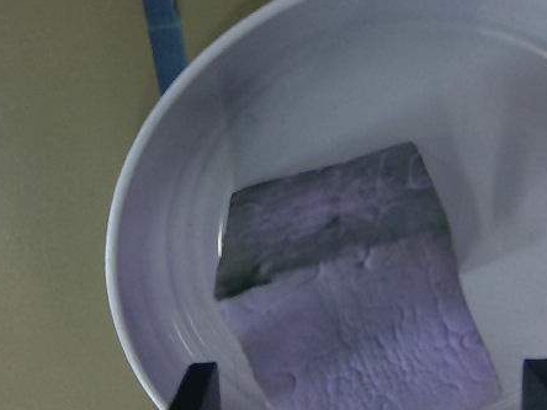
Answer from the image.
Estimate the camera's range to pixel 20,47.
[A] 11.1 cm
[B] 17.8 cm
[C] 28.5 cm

B

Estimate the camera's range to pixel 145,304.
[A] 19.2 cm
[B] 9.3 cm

A

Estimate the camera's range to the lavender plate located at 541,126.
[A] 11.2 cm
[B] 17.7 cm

B

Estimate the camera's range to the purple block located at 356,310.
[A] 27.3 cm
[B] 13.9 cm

B

